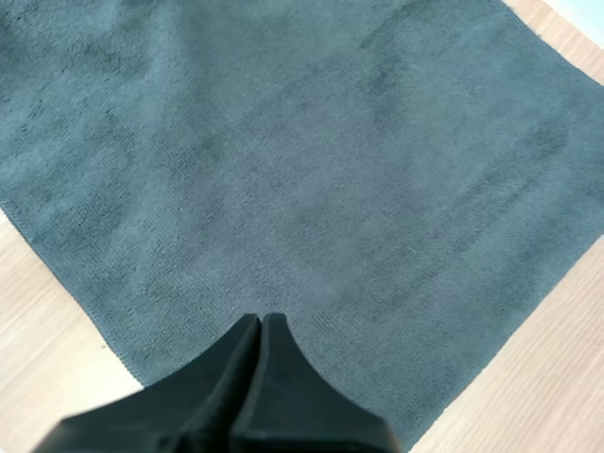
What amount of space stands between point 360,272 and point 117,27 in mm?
222

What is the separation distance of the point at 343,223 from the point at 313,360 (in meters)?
0.085

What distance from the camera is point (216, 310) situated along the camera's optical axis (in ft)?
0.711

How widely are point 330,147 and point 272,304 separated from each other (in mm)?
105

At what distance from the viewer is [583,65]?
0.840 ft

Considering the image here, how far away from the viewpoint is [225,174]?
228mm

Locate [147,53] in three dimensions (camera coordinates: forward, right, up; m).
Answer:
(0.234, -0.101, 0.114)

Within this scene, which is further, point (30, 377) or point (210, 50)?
point (210, 50)

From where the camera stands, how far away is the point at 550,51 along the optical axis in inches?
10.07

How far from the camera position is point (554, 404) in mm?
222

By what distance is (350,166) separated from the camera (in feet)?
0.771

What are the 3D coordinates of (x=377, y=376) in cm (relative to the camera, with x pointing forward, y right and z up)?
(21.8, 4.3, -8.7)

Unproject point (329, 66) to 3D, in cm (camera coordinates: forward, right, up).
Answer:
(24.3, 1.7, 10.9)

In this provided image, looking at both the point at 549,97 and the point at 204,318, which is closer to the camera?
the point at 204,318

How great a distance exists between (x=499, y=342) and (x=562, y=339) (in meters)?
0.041

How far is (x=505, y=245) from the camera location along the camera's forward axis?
9.21 inches

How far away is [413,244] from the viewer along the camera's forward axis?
0.755ft

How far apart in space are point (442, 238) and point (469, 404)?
0.334 ft

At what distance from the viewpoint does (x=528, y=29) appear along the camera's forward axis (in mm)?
257

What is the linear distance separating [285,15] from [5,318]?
0.254 metres

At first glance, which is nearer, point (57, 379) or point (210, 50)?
point (57, 379)
